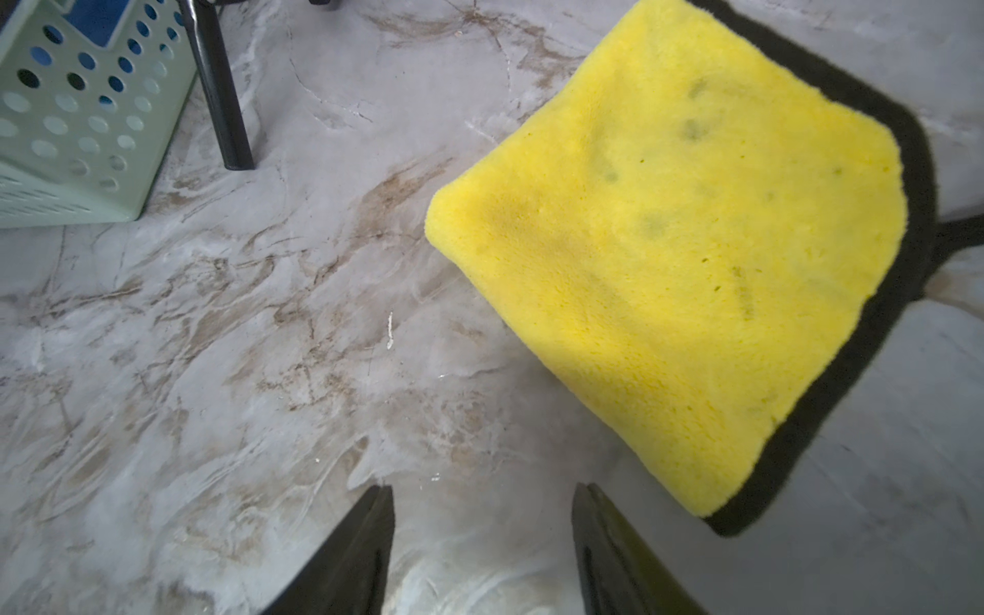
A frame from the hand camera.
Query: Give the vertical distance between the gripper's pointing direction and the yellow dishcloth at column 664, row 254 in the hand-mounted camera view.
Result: 4.4 cm up.
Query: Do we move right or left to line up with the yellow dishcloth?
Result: Right.
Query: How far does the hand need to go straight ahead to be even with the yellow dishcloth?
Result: ~6.6 cm.
